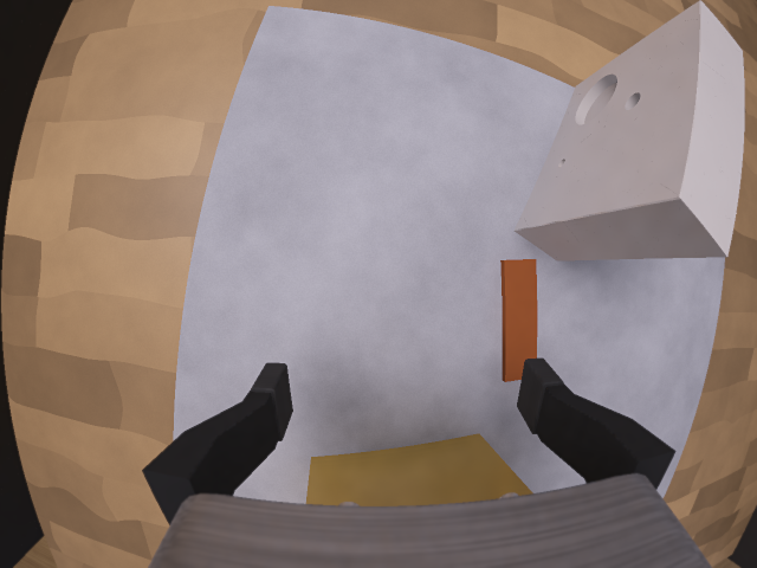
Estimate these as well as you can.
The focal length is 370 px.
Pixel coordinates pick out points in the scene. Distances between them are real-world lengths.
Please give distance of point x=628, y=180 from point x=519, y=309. Approximately 10.5 cm.
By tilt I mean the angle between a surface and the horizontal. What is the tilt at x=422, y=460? Approximately 90°.
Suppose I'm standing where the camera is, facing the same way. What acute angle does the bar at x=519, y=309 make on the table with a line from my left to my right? Approximately 87°.
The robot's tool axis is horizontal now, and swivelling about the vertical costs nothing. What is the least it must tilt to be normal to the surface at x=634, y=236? Approximately 0°.
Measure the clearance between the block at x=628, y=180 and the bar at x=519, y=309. Approximately 0.8 cm.
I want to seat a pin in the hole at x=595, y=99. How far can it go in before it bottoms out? Approximately 0.7 cm.
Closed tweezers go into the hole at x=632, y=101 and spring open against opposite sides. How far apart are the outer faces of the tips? Approximately 1.1 cm.
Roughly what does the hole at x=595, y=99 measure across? Approximately 4.0 cm.
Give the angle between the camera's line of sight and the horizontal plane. Approximately 83°.
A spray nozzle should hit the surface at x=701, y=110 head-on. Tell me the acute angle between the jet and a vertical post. Approximately 2°.
